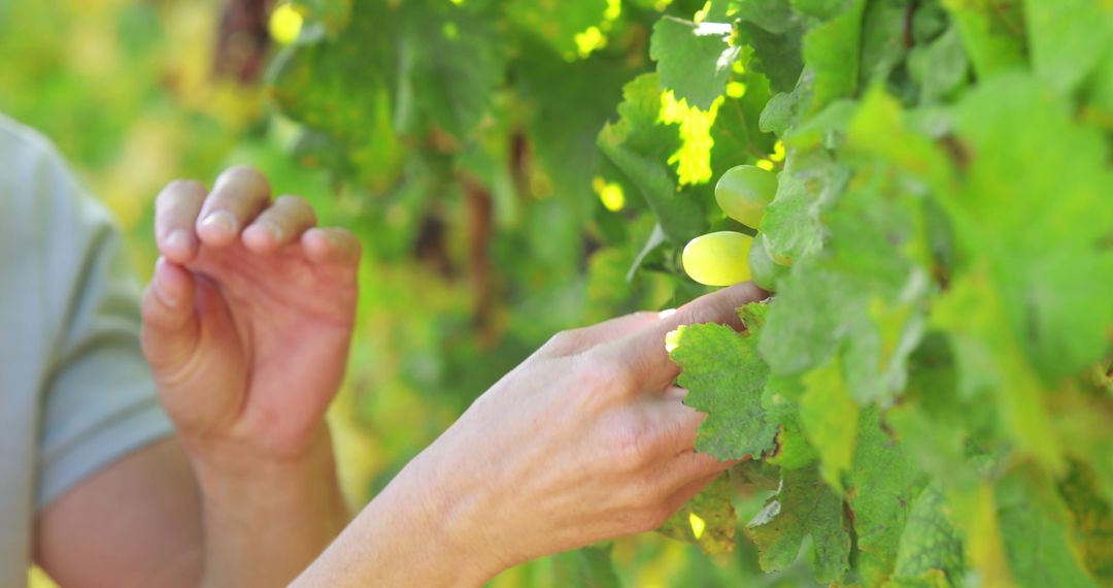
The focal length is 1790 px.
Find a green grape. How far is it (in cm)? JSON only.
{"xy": [718, 258], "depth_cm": 57.2}
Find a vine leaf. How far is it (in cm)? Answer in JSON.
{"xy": [724, 388], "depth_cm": 54.9}
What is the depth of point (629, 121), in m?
0.634
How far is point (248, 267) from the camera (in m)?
0.805
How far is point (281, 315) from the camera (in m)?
0.807
